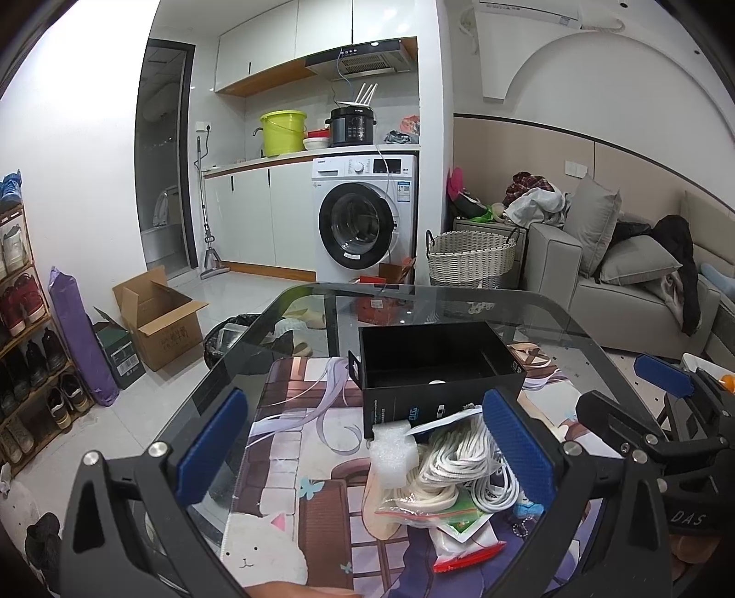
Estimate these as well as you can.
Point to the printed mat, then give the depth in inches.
column 285, row 460, 10.0in
